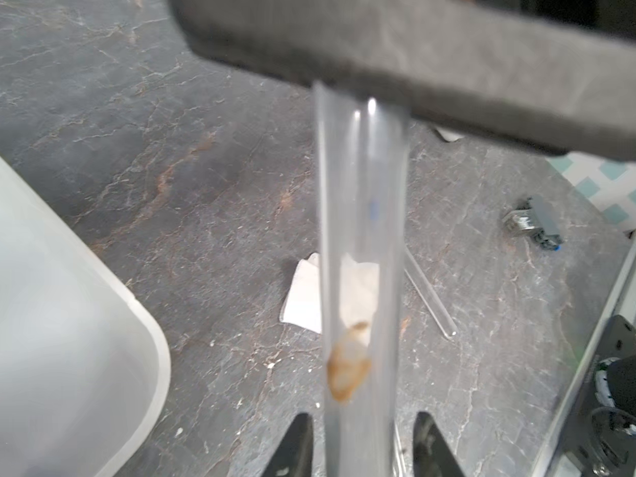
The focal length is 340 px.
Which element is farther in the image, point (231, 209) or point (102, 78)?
point (102, 78)

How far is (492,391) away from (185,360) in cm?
27.2

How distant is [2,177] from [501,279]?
446mm

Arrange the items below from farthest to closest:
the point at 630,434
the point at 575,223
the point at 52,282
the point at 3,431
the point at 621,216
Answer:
1. the point at 621,216
2. the point at 575,223
3. the point at 630,434
4. the point at 52,282
5. the point at 3,431

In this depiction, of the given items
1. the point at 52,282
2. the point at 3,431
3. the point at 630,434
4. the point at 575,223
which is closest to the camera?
the point at 3,431

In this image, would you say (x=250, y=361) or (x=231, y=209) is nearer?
(x=250, y=361)

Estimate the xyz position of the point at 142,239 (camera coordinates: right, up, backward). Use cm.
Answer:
(-14.4, -0.1, -30.6)

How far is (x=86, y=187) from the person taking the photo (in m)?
0.32

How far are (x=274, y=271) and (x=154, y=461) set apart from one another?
15.1 centimetres

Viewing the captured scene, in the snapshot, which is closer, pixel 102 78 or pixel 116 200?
pixel 116 200

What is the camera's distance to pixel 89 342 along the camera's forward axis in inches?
10.26

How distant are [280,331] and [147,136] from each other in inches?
8.85

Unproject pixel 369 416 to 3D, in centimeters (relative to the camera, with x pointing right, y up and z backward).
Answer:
(1.0, -3.0, -6.1)

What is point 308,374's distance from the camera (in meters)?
0.28

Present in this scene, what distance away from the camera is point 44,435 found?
0.757ft

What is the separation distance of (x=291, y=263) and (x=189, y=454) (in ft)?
0.51

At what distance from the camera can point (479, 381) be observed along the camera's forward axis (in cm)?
31.0

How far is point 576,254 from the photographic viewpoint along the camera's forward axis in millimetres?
433

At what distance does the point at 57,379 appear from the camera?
247 millimetres

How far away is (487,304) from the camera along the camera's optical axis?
14.03 inches

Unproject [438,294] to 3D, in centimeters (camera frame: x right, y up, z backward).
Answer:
(12.8, -5.5, -34.8)

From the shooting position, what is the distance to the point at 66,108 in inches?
13.91

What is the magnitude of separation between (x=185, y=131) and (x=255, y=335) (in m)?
0.21
